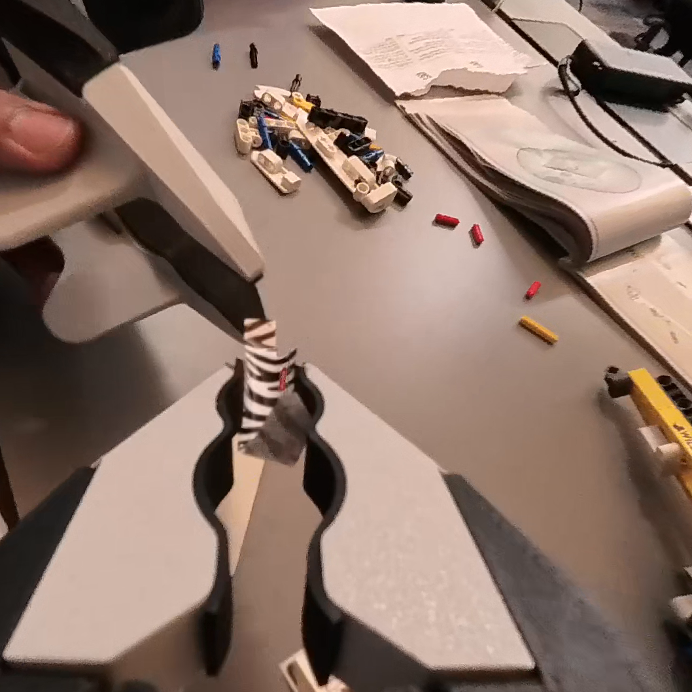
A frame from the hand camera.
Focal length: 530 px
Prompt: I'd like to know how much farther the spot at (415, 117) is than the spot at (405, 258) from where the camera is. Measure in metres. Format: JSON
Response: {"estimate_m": 0.108}

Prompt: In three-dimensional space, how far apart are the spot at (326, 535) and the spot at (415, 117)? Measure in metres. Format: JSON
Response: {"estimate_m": 0.410}

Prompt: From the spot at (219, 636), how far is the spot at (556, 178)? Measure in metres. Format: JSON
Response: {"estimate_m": 0.402}

